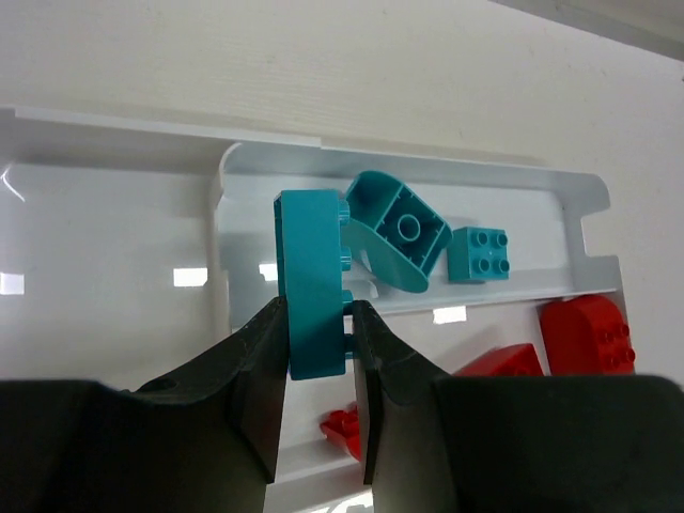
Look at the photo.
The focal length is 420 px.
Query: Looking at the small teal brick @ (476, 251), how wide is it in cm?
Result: 3.6 cm.
